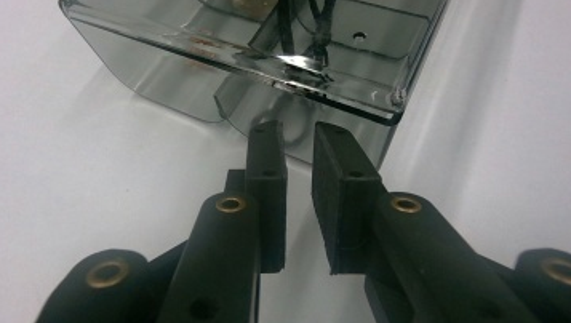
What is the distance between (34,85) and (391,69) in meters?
0.176

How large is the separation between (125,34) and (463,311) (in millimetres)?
122

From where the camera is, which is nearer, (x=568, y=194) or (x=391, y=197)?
(x=391, y=197)

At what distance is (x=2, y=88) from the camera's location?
17.5 centimetres

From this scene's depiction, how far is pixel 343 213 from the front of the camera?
82mm

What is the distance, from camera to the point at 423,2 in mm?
169

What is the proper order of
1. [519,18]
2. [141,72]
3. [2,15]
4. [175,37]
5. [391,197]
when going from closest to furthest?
[391,197] < [175,37] < [141,72] < [519,18] < [2,15]

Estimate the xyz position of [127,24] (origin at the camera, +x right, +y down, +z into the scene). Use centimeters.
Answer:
(-5.5, -4.7, 11.8)

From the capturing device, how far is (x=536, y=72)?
146 mm

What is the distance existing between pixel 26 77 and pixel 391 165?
0.187 meters

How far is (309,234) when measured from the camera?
0.123m

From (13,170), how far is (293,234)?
12.9 cm

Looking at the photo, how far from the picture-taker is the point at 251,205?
0.074m

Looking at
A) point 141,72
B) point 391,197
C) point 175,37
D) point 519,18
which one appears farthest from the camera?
point 519,18

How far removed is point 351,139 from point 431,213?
3.0 centimetres

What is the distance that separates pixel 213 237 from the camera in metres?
0.065

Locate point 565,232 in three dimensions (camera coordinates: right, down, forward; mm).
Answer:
(92, 23, 117)

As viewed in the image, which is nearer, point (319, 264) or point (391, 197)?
point (391, 197)

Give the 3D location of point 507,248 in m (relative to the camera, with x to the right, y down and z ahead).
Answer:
(0.073, 0.029, 0.116)

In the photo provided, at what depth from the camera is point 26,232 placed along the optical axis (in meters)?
0.136

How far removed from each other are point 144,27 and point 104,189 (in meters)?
0.068

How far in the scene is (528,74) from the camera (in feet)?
0.481
